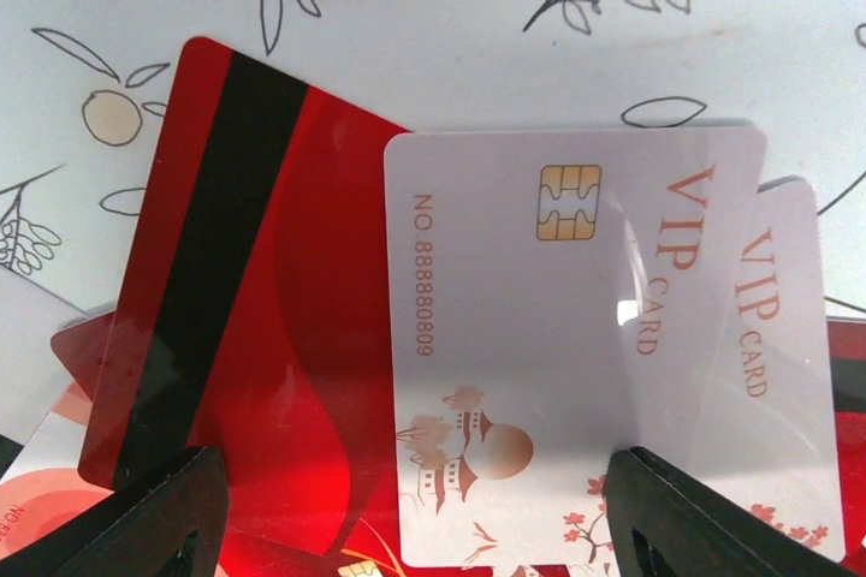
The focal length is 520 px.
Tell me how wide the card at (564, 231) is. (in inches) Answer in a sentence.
The real-world width of the card at (564, 231) is close to 2.1 inches.
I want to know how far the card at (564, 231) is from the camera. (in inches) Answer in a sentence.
In camera coordinates, the card at (564, 231) has a depth of 3.1 inches.
